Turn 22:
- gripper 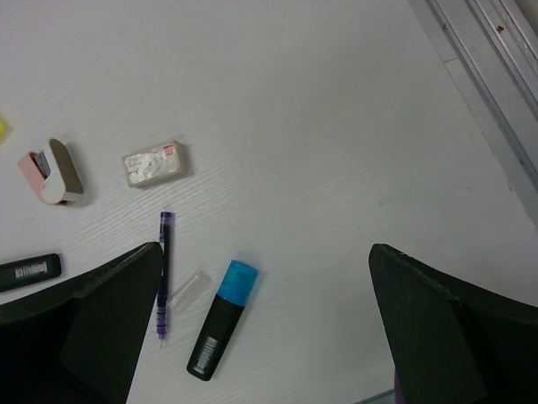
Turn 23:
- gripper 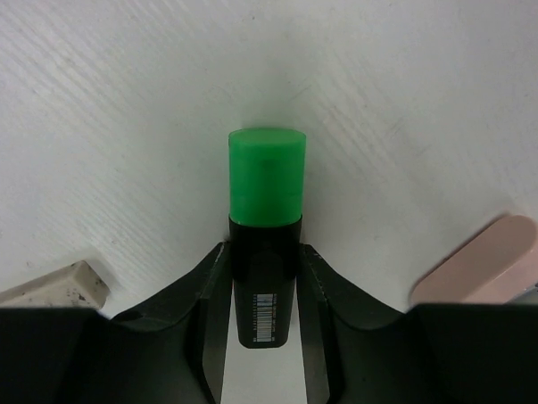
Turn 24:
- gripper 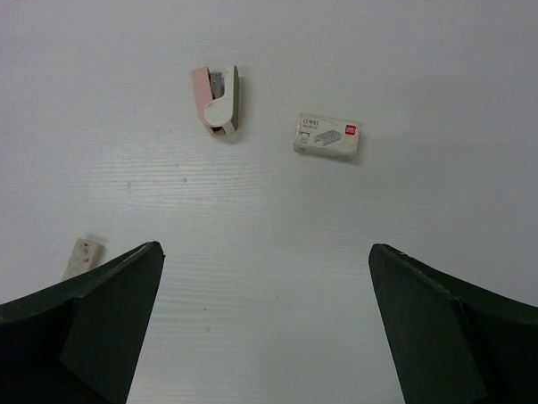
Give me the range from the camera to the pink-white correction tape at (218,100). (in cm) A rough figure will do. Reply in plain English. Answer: Along the camera's viewing axis, the pink-white correction tape at (218,100) is 30 cm out.
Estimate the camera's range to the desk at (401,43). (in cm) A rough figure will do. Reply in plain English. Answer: The camera sees the desk at (401,43) at a depth of 33 cm.
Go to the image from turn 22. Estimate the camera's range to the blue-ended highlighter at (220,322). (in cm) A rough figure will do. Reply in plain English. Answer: Seen from the camera, the blue-ended highlighter at (220,322) lies at a depth of 29 cm.
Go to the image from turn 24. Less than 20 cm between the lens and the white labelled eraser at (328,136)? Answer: no
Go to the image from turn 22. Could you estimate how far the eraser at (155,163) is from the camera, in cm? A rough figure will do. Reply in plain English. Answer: The camera is separated from the eraser at (155,163) by 32 cm.
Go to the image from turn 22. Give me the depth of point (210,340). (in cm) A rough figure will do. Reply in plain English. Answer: The distance between the camera and point (210,340) comes out to 30 cm.
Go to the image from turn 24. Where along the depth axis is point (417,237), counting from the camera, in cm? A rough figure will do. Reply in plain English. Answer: Point (417,237) lies at roughly 29 cm from the camera.
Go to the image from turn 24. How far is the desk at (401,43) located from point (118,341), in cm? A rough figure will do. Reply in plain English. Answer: The segment joining the desk at (401,43) and point (118,341) has a length of 34 cm.
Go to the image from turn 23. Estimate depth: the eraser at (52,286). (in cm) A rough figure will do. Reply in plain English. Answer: The range from the camera to the eraser at (52,286) is 14 cm.
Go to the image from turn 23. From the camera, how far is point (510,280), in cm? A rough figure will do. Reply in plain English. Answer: Along the camera's viewing axis, point (510,280) is 14 cm out.
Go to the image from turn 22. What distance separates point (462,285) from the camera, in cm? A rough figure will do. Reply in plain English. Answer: Looking through the camera, point (462,285) is about 9 cm away.
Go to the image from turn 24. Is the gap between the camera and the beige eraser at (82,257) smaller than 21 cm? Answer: no
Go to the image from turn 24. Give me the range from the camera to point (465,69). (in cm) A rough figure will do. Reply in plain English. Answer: The camera sees point (465,69) at a depth of 32 cm.
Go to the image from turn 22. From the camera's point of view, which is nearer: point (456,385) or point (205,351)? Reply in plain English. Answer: From the camera's viewpoint, the closer of point (456,385) and point (205,351) is point (456,385).
